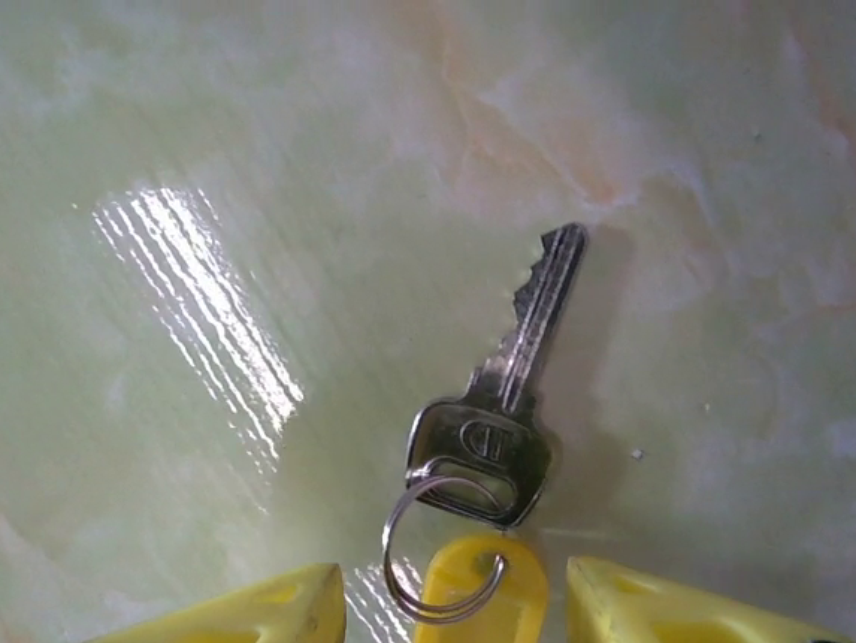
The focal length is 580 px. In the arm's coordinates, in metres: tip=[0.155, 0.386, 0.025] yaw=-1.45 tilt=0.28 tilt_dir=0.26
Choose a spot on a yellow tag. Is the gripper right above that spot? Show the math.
Yellow tag: at (477, 636)
Going straight down, the gripper lands at: (455, 559)
Gap right in the picture: about 0.004 m
Gap up in the picture: about -0.016 m
Picture right, in the arm's axes = (cos(yaw), sin(yaw)) = (cos(-1.45), sin(-1.45)) = (0.121, -0.993)
Picture up, in the arm's axes = (-sin(yaw), cos(yaw)) = (0.993, 0.121)
Move = gap right * picture right + gap up * picture up = 0.004 * (0.121, -0.993) + (-0.016) * (0.993, 0.121) = (-0.015, -0.006) m
New position = tip + move = (0.155, 0.386) + (-0.015, -0.006) = (0.140, 0.380) m
Distance to move = sqrt((-0.015)^2 + (-0.006)^2) = 0.016 m
Lined up (within 0.02 m)? 0.016 < 0.02, so yes
